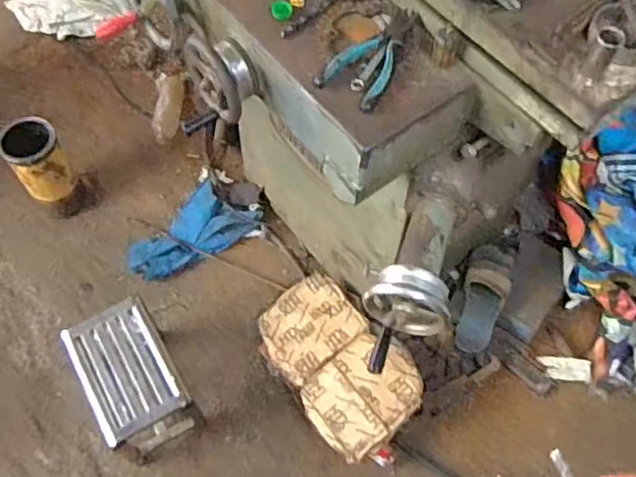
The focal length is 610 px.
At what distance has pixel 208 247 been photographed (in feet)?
5.559

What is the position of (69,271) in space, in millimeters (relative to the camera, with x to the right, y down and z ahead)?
(-663, 88, 1626)

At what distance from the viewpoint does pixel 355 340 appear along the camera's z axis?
1.417m

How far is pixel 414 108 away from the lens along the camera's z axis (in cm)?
85.6

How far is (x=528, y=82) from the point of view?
0.826 metres

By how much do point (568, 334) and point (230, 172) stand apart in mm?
1062

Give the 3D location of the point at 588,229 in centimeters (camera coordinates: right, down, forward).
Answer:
(58.7, -1.9, 132.1)

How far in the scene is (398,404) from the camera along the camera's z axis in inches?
52.96

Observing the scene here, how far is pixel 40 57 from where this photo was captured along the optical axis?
208.0 centimetres

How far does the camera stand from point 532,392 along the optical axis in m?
1.493

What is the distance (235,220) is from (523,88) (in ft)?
3.355

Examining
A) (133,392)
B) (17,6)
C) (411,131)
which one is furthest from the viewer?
(17,6)

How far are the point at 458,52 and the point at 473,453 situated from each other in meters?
0.987

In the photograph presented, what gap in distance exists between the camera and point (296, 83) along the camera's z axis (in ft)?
2.949

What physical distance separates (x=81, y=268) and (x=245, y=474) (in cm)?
69.4

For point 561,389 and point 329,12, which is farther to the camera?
point 561,389

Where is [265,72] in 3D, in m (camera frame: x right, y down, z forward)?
(-0.082, -0.259, 0.951)

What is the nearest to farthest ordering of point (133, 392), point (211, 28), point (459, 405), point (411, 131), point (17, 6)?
point (411, 131)
point (211, 28)
point (133, 392)
point (459, 405)
point (17, 6)

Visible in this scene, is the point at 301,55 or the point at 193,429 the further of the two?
the point at 193,429

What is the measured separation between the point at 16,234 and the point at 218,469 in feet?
2.746

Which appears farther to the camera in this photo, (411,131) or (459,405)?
(459,405)

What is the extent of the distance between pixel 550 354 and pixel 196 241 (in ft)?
3.272

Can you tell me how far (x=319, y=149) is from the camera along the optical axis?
0.936m
